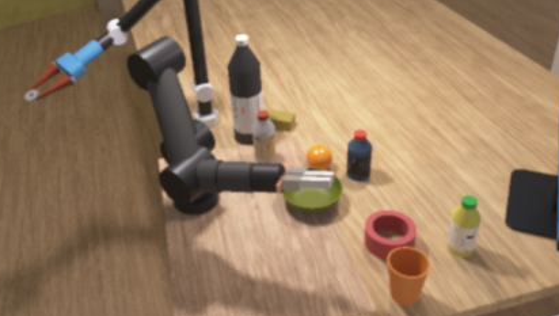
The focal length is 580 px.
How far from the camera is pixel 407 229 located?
129.7cm

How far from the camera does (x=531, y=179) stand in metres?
1.46

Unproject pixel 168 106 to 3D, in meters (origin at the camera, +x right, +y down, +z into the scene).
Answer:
(-0.233, -0.108, 1.188)

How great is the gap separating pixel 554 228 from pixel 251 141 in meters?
0.74

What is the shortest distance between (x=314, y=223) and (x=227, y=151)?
0.36 metres

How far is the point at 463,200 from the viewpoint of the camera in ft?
3.99

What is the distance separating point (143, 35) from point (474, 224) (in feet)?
4.93

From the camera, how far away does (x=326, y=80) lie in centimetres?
188.6

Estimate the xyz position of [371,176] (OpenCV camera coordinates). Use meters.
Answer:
(0.226, 0.046, 1.495)

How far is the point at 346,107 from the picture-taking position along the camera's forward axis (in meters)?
1.75

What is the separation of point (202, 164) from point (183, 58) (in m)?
0.25

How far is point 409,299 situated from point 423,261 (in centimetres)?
7.9

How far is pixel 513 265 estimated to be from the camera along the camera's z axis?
1.26 meters

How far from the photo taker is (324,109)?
1.75 meters

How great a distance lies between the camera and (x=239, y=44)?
1.46 metres

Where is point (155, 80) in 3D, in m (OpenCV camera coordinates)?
(-0.264, -0.164, 1.194)

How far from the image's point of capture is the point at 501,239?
1.32 meters

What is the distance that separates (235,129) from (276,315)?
0.60 metres
